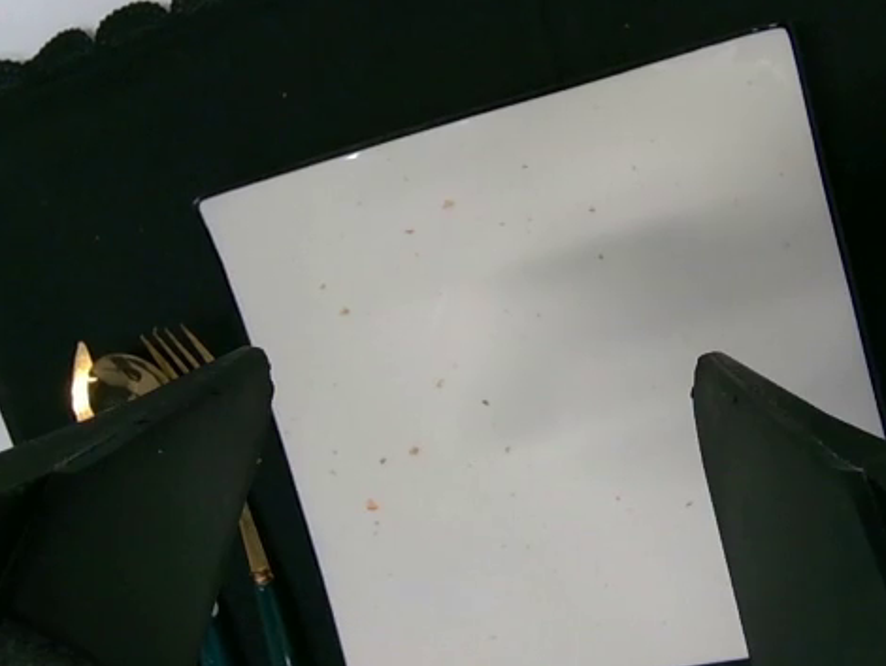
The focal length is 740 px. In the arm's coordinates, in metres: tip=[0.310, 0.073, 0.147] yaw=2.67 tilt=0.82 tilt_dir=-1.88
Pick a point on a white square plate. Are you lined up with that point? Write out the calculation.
White square plate: at (483, 299)
Spot straight below the gripper: (549, 306)
Gap right in the image ≈ -0.024 m
Gap up in the image ≈ 0.002 m
Image right, in the arm's axes = (cos(yaw), sin(yaw)) = (cos(2.67), sin(2.67)) = (-0.891, 0.454)
Image up, in the arm's axes = (-sin(yaw), cos(yaw)) = (-0.454, -0.891)
Move = gap right × image right + gap up × image up = -0.024 × (-0.891, 0.454) + 0.002 × (-0.454, -0.891) = (0.020, -0.013) m
New position = tip + move = (0.310, 0.073) + (0.020, -0.013) = (0.330, 0.060) m
Length of the move = √(0.020² + (-0.013)²) = 0.024 m
Lined up (within 0.02 m)? 0.024 ≥ 0.02, so no
